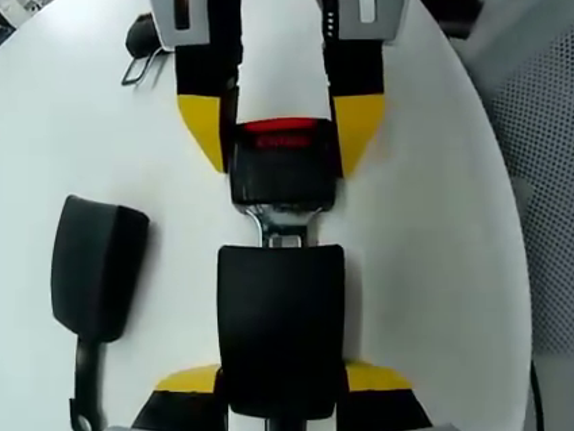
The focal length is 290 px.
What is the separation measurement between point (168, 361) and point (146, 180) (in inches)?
4.09

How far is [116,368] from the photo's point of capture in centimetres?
12.6

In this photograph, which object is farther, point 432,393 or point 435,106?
point 435,106

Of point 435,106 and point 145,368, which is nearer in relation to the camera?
point 145,368

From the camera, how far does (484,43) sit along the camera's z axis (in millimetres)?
151

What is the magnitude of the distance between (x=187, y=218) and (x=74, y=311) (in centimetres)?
8.3

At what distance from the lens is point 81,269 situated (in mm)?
117

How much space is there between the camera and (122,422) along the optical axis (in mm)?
116

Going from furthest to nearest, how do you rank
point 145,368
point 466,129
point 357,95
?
point 466,129 → point 145,368 → point 357,95

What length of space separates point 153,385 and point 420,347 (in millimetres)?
140

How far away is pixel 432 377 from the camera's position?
11.2 cm

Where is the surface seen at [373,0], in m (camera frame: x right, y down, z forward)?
(0.032, -0.079, 0.079)

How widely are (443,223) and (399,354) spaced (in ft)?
0.23

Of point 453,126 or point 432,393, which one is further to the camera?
point 453,126

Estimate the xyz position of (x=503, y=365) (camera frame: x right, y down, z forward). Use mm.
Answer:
(120, 81, 107)

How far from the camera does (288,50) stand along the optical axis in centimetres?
17.2

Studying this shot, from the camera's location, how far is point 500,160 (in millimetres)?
138

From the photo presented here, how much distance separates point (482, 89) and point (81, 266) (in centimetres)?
29.4

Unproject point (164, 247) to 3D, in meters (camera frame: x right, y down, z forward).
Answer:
(-0.066, 0.017, 0.143)

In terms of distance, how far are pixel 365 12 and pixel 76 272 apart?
176 mm

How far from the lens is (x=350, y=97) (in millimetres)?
106

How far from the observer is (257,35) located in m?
0.18

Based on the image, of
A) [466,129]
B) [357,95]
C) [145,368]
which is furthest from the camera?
[466,129]
